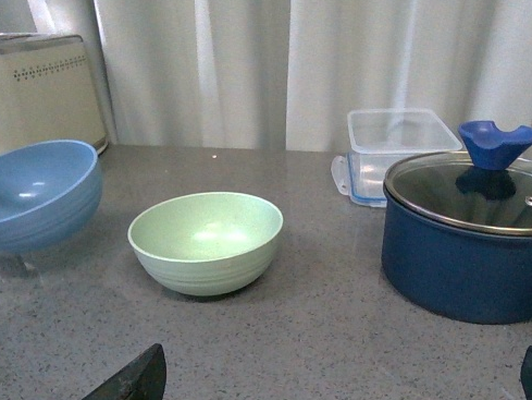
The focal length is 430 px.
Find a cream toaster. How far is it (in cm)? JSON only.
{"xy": [27, 84], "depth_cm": 53.9}
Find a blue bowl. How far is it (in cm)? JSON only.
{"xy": [41, 189], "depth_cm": 44.0}
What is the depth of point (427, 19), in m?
0.60
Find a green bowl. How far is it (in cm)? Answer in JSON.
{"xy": [206, 243], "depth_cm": 42.5}
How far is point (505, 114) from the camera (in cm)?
65.5
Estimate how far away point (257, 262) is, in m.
0.35
